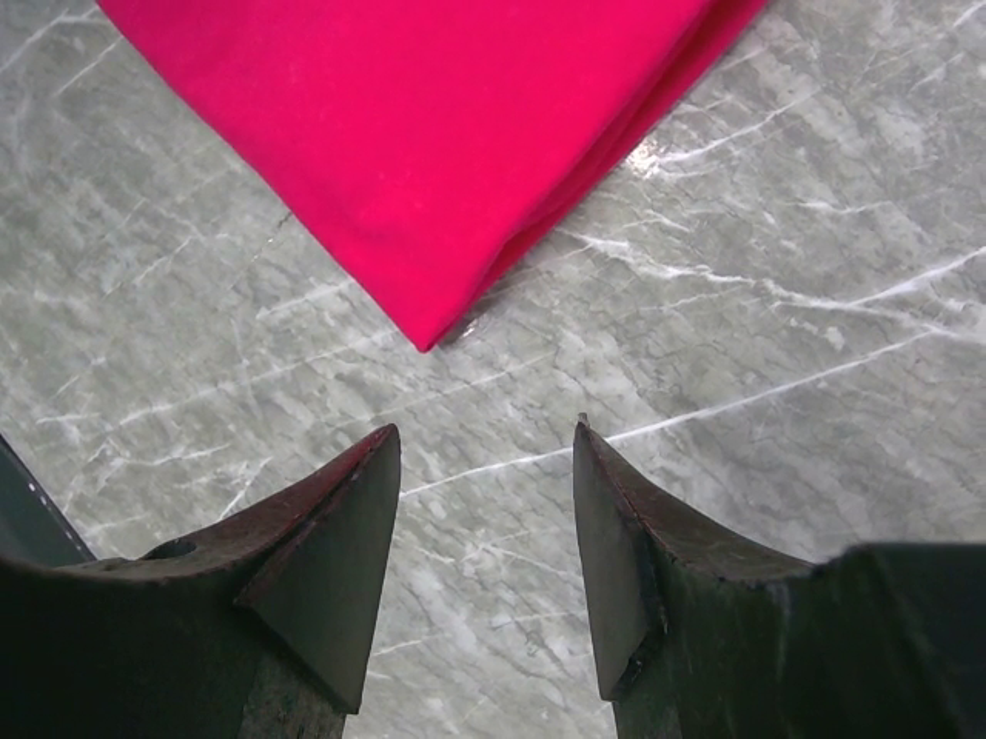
Along the approach axis only, how far from the fingertips to the cloth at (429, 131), in centimetres?
13.9 centimetres
What's the sideways correction so the jaws line up with the cloth, in centimetres?
left 2.5 centimetres
